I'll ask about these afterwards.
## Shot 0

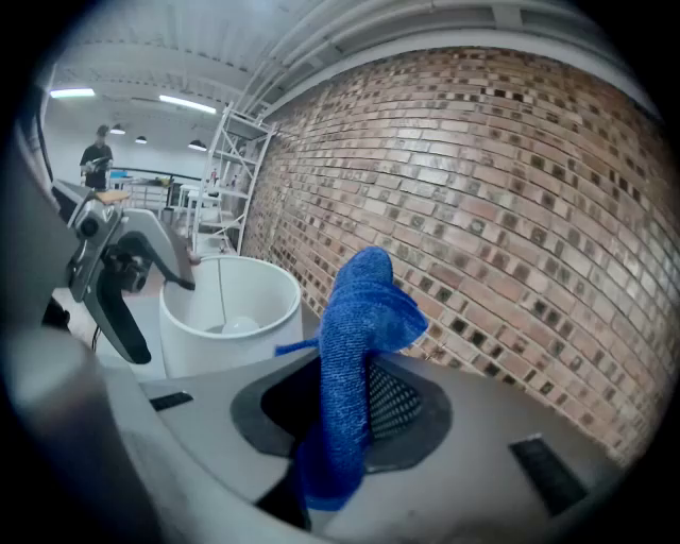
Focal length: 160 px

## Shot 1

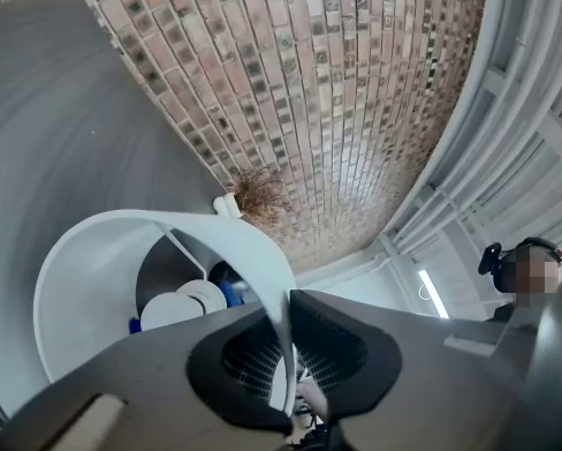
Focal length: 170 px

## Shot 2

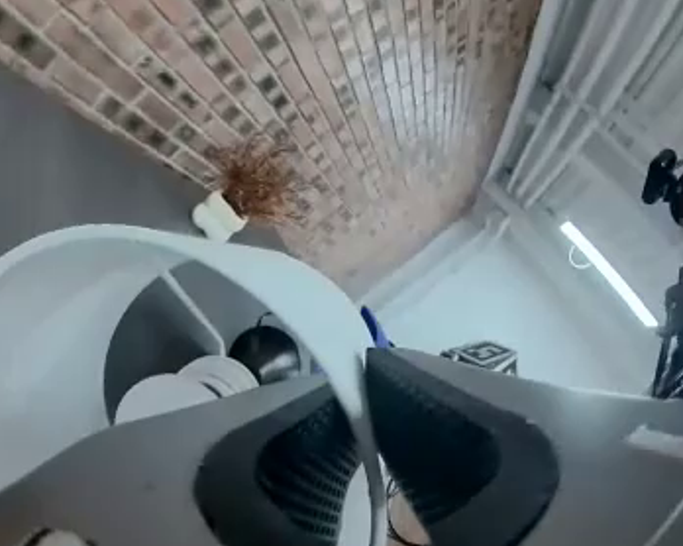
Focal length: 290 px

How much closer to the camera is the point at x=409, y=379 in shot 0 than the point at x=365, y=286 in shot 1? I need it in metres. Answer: 3.18 metres.
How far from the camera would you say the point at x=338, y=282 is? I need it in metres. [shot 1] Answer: About 3.33 metres.
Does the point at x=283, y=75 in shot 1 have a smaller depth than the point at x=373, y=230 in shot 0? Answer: Yes.
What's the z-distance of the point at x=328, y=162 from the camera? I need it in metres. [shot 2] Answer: About 1.10 metres.
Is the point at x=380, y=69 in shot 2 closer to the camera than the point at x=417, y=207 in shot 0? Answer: No.
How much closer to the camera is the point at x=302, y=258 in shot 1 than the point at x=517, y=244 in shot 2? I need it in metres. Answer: 0.70 metres.
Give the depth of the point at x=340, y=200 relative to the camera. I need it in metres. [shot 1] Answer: About 1.39 metres.
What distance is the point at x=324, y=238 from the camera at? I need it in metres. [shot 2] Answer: About 1.71 metres.
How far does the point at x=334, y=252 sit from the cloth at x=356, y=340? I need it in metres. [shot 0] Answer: About 0.75 metres.
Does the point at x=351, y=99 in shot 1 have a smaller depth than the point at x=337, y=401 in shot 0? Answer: No.
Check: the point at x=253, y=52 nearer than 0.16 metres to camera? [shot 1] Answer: No.
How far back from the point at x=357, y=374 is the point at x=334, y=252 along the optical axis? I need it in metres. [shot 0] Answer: About 0.75 metres.
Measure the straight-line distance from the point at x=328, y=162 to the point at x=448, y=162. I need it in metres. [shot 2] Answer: About 1.11 metres.
